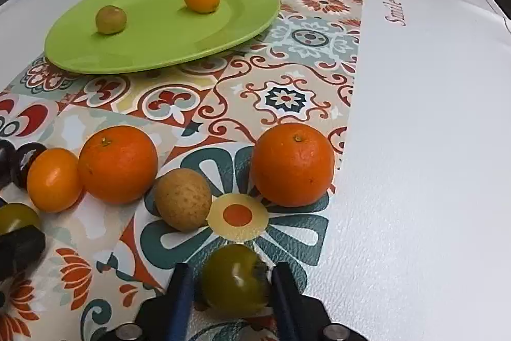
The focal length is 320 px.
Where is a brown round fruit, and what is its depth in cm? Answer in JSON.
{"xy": [182, 192], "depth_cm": 13.6}
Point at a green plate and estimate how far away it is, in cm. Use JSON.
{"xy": [165, 32], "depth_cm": 24.9}
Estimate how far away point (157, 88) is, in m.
0.211
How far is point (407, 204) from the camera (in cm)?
15.4
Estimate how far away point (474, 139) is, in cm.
18.1
